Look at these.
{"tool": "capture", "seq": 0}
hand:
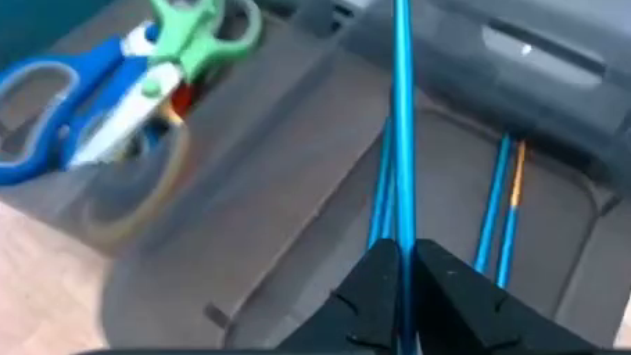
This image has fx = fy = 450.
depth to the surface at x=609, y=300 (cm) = 18
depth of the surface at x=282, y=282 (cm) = 21
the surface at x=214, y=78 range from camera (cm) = 27
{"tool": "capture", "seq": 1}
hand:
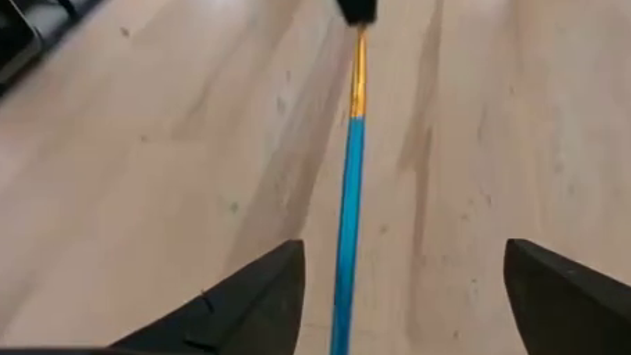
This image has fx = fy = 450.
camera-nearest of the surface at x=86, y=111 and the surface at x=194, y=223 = surface at x=194, y=223
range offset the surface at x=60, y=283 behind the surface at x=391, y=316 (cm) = 3
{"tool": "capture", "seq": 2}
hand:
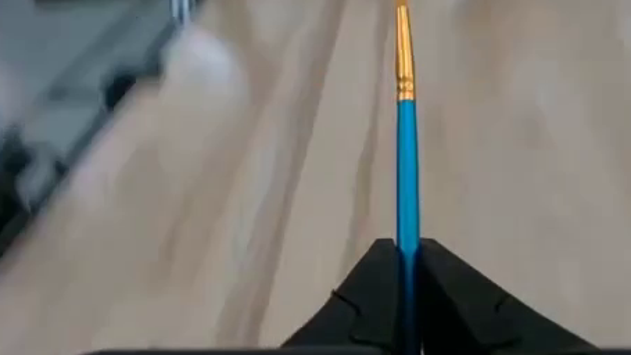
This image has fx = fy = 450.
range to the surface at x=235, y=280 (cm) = 25
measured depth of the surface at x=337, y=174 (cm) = 29
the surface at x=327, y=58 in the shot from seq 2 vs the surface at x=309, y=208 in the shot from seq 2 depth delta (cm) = 12
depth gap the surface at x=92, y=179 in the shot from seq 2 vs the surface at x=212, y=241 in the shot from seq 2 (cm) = 7
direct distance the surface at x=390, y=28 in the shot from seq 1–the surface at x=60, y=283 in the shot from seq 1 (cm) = 21
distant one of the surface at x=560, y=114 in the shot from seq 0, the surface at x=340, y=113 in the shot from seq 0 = surface at x=340, y=113 in the shot from seq 0
